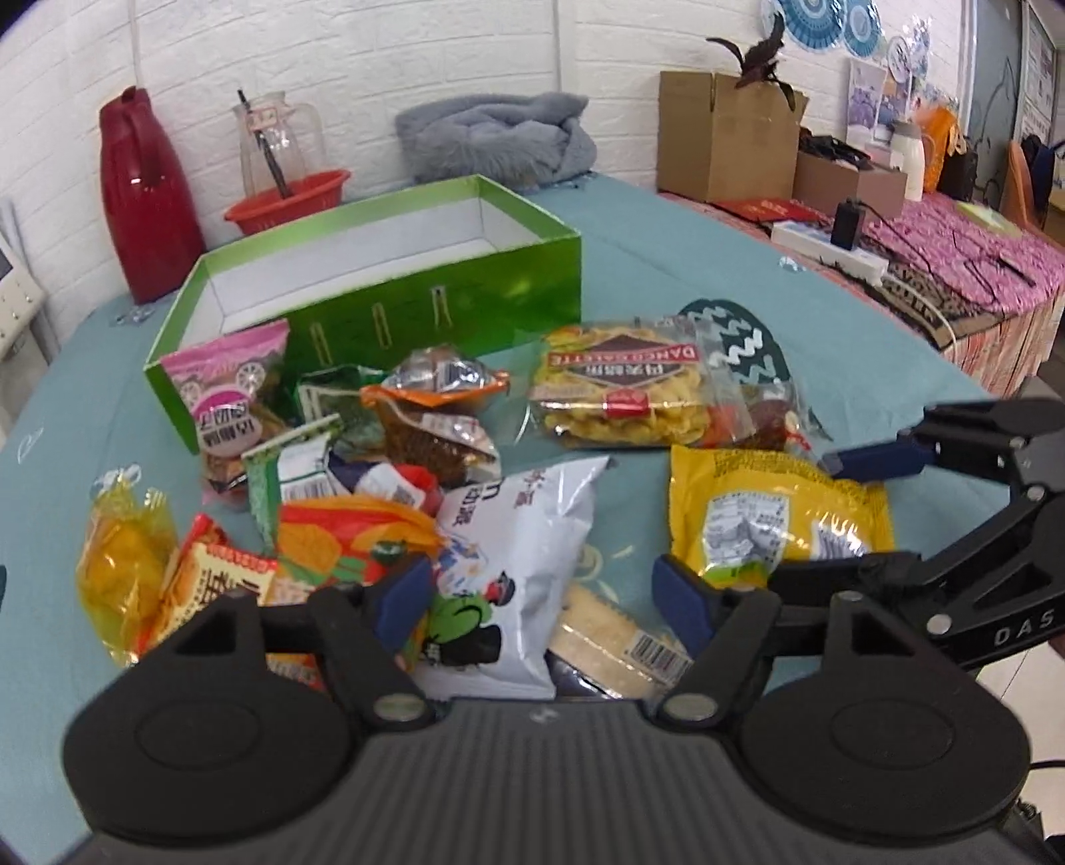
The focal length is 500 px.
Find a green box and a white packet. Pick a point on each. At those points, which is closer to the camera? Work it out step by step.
Green box: pixel (460, 262), depth ≈ 26.2 cm
White packet: pixel (516, 533), depth ≈ 15.9 cm
Compare the depths: 15.9 < 26.2
Closer: white packet
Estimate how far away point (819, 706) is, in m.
0.054
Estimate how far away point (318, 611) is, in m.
0.084
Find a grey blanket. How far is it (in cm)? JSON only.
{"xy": [526, 142], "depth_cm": 55.3}
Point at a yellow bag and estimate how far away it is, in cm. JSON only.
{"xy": [745, 512], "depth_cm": 16.9}
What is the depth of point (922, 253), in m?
0.715
